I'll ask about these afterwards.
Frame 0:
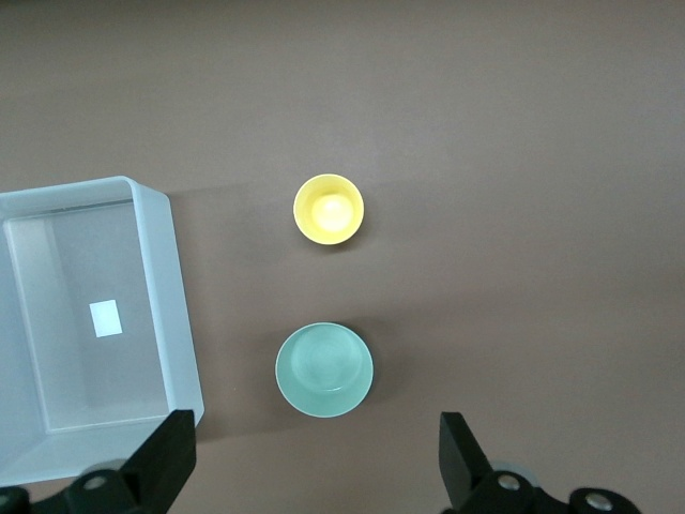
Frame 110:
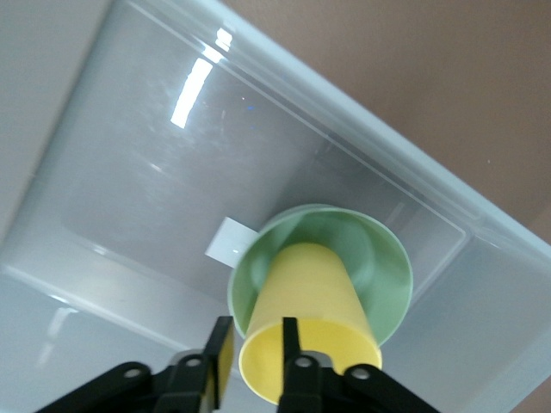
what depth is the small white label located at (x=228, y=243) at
~23.9 cm
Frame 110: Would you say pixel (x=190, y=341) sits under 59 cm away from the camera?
Yep
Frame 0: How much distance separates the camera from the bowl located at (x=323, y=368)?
~54.1 cm
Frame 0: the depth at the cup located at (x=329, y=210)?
~51.8 cm
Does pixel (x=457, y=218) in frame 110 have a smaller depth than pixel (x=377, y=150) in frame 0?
Yep
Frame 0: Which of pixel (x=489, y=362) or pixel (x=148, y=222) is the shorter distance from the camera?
Pixel (x=148, y=222)
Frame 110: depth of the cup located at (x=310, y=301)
~17.3 cm
